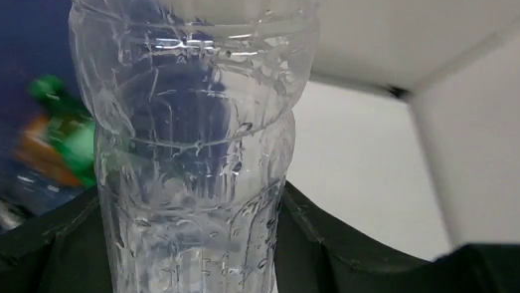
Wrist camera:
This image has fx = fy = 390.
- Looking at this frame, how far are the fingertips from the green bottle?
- About 11.1 inches.
